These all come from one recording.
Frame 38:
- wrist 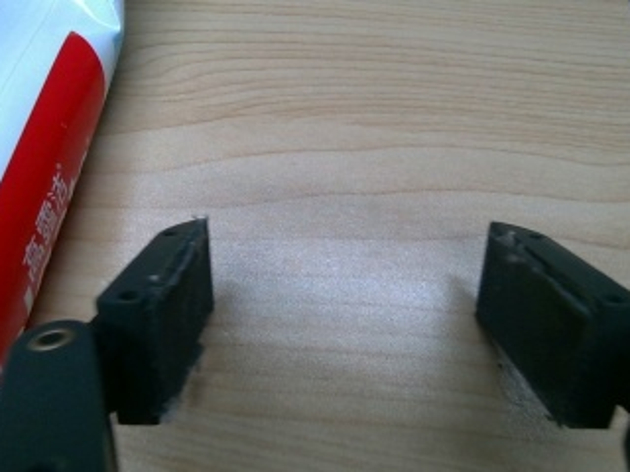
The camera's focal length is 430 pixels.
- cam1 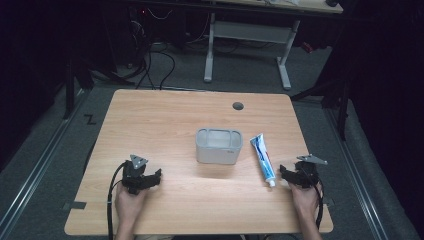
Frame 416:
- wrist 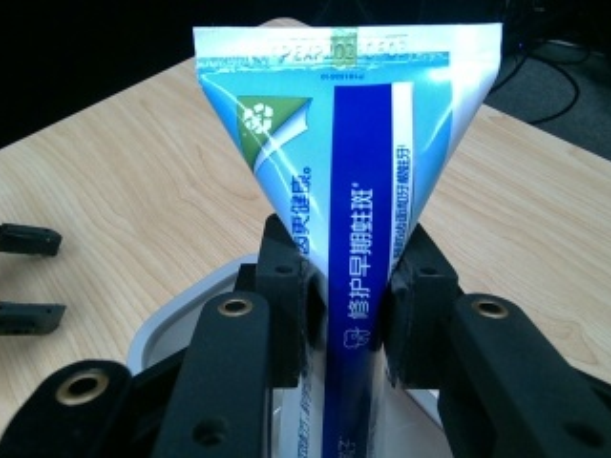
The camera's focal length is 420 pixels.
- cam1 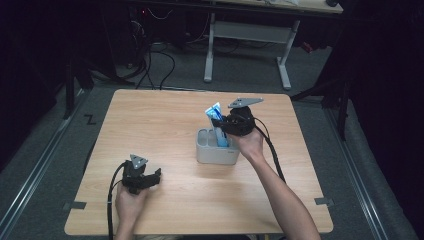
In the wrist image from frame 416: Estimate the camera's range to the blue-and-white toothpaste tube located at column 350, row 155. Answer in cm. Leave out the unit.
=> 7.6
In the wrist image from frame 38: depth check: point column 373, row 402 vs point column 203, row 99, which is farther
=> point column 203, row 99
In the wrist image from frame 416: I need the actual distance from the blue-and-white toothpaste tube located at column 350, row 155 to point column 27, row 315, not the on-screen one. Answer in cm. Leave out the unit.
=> 26.9
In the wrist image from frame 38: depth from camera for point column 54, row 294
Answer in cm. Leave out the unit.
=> 10.8
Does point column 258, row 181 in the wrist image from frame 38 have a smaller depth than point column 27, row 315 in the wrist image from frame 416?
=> yes
